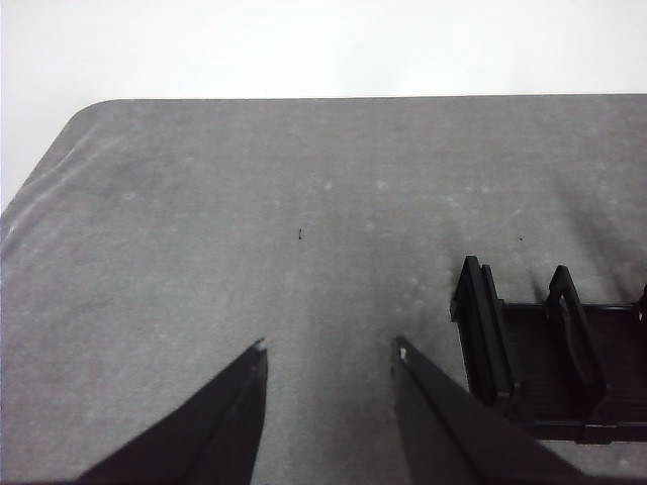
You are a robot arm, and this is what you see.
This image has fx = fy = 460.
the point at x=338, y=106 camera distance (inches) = 27.0
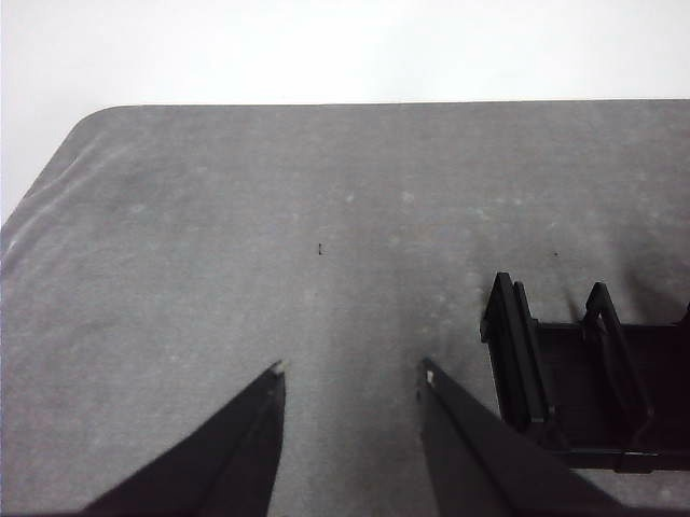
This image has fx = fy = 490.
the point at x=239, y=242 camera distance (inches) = 20.3
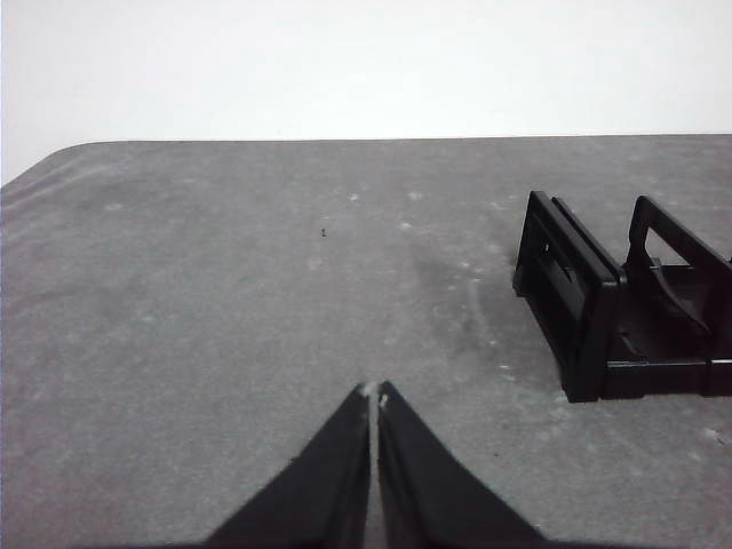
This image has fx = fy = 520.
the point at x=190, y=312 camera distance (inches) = 14.5
